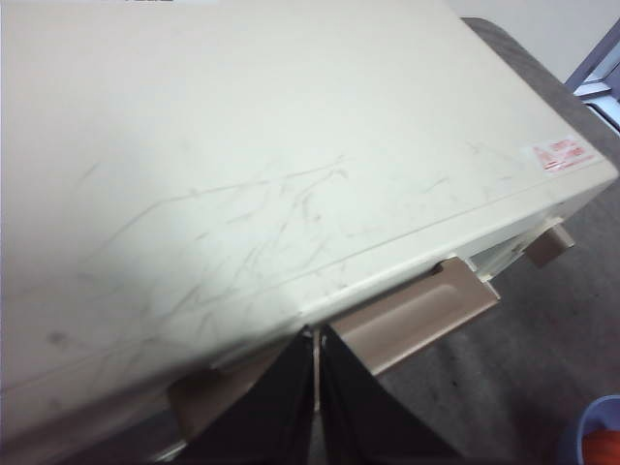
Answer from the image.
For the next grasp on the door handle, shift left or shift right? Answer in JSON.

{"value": "right"}

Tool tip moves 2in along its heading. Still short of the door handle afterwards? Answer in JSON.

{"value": false}

